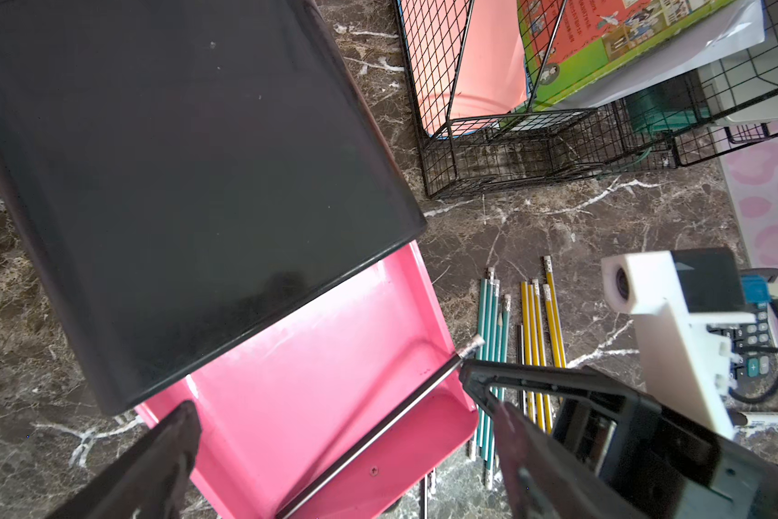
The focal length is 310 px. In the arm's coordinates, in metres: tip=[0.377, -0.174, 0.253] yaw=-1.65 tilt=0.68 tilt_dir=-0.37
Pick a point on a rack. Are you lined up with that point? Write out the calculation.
Rack: pixel (667, 127)
Spot straight below the gripper: (306, 356)
Gap right in the picture ≈ 0.342 m
Gap up in the picture ≈ 0.187 m
Picture right, in the arm's axes = (cos(yaw), sin(yaw)) = (cos(-1.65), sin(-1.65)) = (-0.079, -0.997)
Picture up, in the arm's axes = (-sin(yaw), cos(yaw)) = (0.997, -0.079)
Move = gap right × picture right + gap up × picture up = 0.342 × (-0.079, -0.997) + 0.187 × (0.997, -0.079) = (0.159, -0.356) m
Target = tip + move = (0.377, -0.174) + (0.159, -0.356) = (0.536, -0.530) m
Length of the move = √(0.159² + (-0.356)²) = 0.390 m
Lined up (within 0.02 m)? 0.390 ≥ 0.02, so no
